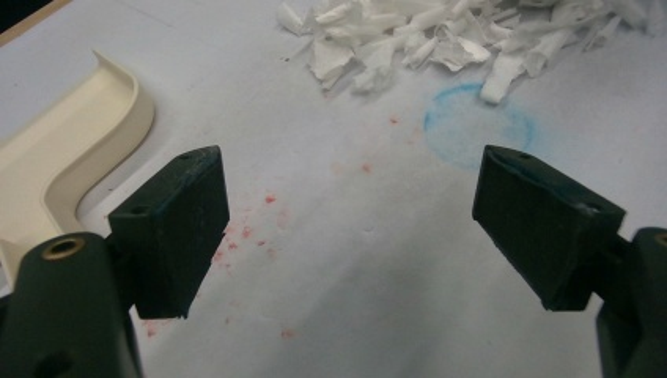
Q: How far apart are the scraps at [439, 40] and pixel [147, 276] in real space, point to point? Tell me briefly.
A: The scraps at [439, 40] and pixel [147, 276] are 178 millimetres apart.
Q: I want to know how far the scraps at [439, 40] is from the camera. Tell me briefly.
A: Along the camera's viewing axis, the scraps at [439, 40] is 184 millimetres out.
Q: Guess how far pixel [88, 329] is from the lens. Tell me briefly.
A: The depth of pixel [88, 329] is 50 millimetres.
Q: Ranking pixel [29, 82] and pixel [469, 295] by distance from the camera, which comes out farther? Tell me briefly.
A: Of pixel [29, 82] and pixel [469, 295], the camera is farther from pixel [29, 82].
